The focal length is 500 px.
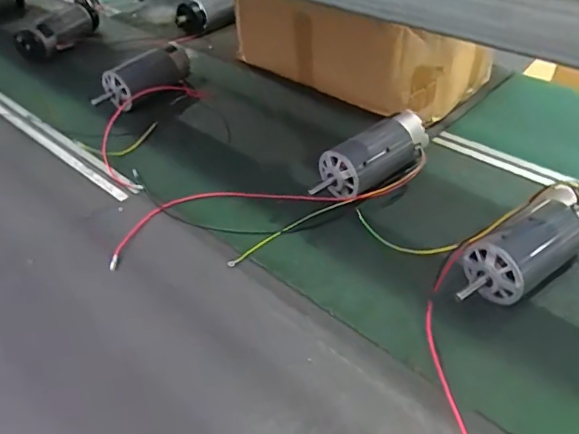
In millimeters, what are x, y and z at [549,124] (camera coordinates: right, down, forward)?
(531, -188, 1015)

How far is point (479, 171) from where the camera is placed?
2.779 feet

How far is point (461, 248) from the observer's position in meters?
0.605

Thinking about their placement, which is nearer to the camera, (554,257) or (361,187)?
(554,257)

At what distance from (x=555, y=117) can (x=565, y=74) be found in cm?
47.5

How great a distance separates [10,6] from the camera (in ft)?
4.781

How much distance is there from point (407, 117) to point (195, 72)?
508mm

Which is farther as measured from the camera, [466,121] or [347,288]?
[466,121]

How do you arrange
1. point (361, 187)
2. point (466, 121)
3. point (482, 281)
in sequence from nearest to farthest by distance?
point (482, 281) → point (361, 187) → point (466, 121)

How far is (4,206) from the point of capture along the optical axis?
0.822 meters

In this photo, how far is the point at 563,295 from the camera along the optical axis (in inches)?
24.06

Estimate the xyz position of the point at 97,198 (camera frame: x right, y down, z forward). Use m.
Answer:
(-0.299, -0.029, 0.791)

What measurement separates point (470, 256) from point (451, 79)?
39.4cm

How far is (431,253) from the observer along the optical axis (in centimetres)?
63.5

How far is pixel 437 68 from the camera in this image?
2.779 ft

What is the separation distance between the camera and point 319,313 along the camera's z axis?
603mm

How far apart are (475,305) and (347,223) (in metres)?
0.213

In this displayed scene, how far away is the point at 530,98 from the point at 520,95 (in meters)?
0.025

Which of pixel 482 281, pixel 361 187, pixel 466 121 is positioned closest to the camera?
pixel 482 281

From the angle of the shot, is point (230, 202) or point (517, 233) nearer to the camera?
point (517, 233)

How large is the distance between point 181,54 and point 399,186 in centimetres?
58.1

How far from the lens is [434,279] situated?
59.9cm

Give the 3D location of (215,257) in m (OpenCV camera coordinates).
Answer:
(-0.099, 0.054, 0.674)
